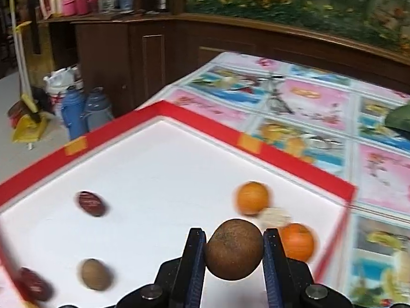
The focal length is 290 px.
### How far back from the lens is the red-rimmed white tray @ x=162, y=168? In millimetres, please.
287 mm

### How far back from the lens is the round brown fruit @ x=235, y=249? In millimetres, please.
106 mm

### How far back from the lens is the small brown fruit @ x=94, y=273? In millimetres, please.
166 mm

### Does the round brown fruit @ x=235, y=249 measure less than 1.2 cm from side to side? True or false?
false

